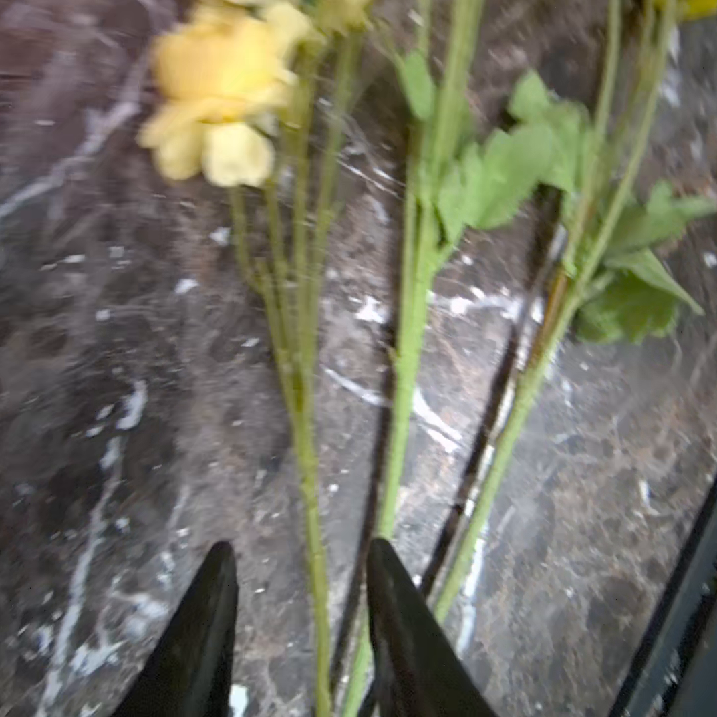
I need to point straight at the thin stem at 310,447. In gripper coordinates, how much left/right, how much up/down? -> 0.6 centimeters to the right, 5.8 centimeters down
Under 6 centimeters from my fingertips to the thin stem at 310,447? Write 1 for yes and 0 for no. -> 0
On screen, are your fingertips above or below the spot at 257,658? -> above
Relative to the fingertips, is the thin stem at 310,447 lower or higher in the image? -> higher
